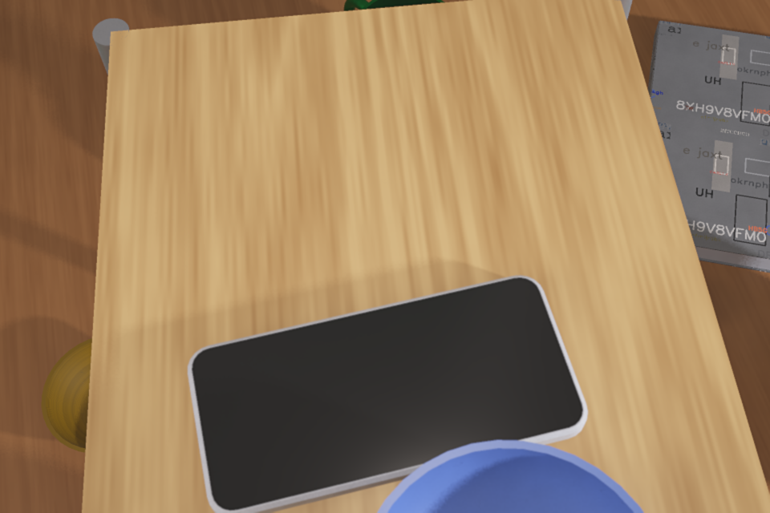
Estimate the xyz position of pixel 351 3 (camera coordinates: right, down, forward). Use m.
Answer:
(-0.028, -0.214, 0.834)

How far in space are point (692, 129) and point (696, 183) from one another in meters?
0.055

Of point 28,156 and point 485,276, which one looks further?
point 28,156

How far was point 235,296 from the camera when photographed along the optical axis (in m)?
0.419

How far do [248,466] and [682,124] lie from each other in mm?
573

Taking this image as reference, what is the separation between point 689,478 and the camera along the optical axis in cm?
37.5

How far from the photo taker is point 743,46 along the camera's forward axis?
2.837 feet

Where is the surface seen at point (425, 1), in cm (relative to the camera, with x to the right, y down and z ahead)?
(3.4, -21.2, 82.0)

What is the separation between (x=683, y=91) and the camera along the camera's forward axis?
84.1 centimetres

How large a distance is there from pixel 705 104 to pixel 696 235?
13.3 cm

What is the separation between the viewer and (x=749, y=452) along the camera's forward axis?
0.380m

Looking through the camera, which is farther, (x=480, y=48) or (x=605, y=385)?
(x=480, y=48)

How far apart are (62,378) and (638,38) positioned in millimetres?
577

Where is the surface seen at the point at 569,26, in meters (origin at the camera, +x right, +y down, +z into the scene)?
(0.092, -0.115, 0.494)

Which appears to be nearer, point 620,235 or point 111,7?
point 620,235

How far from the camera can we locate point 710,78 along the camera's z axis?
847 millimetres

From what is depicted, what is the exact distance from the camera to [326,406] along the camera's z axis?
38.4cm

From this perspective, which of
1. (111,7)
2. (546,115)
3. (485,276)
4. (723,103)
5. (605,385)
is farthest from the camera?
(111,7)

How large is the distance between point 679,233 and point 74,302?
0.507 meters

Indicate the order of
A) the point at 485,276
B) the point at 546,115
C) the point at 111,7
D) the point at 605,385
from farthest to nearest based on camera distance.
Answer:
1. the point at 111,7
2. the point at 546,115
3. the point at 485,276
4. the point at 605,385

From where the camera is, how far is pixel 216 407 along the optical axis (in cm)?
38.5

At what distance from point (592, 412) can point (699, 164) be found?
0.468m

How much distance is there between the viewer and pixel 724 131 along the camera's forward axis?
2.684 ft
